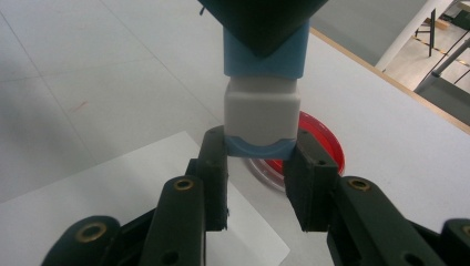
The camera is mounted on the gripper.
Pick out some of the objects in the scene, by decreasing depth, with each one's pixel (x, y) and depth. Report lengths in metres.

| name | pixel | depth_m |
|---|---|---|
| red bowl | [269, 170] | 0.166 |
| white paper sheet | [124, 187] | 0.134 |

